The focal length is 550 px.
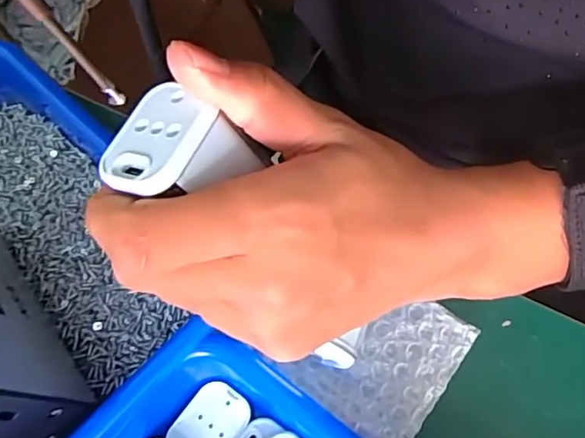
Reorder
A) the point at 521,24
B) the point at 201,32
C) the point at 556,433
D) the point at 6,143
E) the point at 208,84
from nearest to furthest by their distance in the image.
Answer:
the point at 208,84
the point at 521,24
the point at 556,433
the point at 6,143
the point at 201,32

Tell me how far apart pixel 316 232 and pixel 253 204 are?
0.022m

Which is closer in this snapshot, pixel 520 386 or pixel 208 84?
pixel 208 84

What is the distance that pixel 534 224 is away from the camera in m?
0.197

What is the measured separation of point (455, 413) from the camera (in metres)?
0.263

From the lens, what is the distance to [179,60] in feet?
0.548

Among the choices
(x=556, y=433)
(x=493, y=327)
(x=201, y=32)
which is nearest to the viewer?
(x=556, y=433)

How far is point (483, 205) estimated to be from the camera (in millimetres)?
200

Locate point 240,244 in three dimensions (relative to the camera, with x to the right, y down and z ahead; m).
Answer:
(-0.014, 0.007, 0.167)

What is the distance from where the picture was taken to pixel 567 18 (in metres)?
0.201

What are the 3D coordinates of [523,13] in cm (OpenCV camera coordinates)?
(9.5, -8.5, 21.4)

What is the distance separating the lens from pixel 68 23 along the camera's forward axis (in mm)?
889

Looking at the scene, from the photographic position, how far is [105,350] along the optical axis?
0.978 feet

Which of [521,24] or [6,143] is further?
[6,143]

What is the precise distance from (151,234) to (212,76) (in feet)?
0.161

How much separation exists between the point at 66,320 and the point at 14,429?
75 millimetres

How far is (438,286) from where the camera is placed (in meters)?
0.212

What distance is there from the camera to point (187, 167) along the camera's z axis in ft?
0.559

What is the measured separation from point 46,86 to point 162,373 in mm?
192

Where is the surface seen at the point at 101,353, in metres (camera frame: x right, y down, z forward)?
(-0.093, 0.068, 0.298)

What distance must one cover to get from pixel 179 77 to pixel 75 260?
0.580ft

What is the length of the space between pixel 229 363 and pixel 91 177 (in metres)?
0.146

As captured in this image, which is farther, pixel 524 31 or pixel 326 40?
pixel 326 40
